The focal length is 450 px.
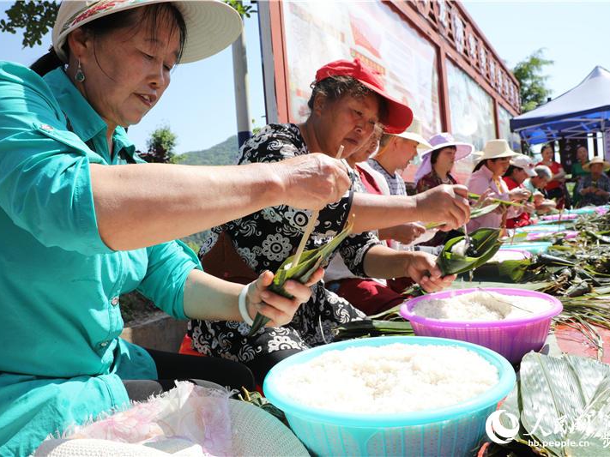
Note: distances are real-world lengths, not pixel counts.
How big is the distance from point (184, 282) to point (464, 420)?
1.05 meters

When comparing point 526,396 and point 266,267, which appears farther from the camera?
point 266,267

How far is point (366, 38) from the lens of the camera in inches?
215

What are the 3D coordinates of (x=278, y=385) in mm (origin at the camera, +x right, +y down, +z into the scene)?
(-49, 289, 836)

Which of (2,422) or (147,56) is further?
(147,56)

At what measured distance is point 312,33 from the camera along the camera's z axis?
169 inches

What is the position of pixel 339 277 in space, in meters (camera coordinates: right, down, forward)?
(0.19, 0.28, 2.56)

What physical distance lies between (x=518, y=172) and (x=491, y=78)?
9.36m

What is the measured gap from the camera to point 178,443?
78 cm

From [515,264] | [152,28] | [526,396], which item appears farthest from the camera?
[515,264]

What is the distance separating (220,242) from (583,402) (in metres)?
1.36

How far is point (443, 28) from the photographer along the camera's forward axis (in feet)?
30.6

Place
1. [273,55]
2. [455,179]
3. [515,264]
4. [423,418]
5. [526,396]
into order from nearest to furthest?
[423,418], [526,396], [515,264], [273,55], [455,179]

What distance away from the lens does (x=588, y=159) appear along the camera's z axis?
11886 millimetres

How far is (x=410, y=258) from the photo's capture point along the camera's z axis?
2.01 meters

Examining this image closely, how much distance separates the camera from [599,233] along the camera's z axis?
10.8 feet

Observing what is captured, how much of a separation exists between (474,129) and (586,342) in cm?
1116

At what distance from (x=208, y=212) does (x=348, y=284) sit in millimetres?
1731

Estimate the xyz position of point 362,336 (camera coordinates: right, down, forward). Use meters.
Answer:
(0.19, 0.36, 1.52)

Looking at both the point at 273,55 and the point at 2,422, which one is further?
the point at 273,55

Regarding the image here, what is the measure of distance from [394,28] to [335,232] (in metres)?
5.62

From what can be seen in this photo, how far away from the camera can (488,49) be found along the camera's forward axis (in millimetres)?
14940

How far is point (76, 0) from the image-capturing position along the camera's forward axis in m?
1.10
